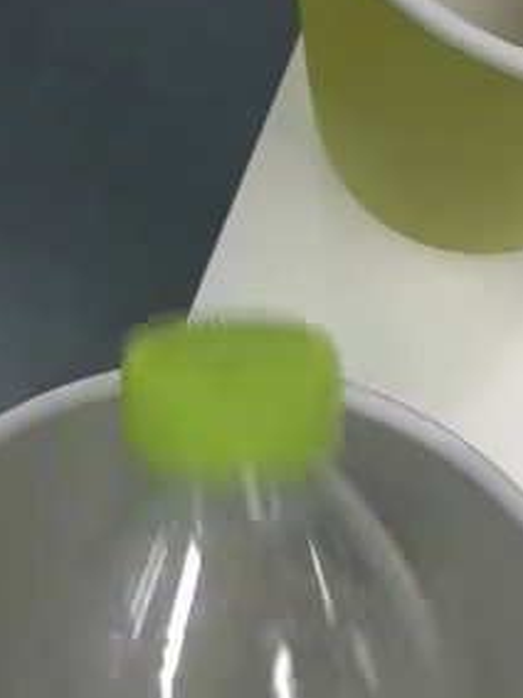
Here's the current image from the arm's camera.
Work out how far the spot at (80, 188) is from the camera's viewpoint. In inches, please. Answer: It's 19.2 in away.
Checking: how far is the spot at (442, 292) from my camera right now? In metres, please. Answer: Approximately 0.468 m.
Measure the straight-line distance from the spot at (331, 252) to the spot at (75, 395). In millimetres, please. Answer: Straight line: 259 mm.
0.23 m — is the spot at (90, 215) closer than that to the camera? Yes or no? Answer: no
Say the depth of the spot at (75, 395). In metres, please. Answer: Its depth is about 0.230 m.
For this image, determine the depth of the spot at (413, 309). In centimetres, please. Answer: Close to 46.6 cm.
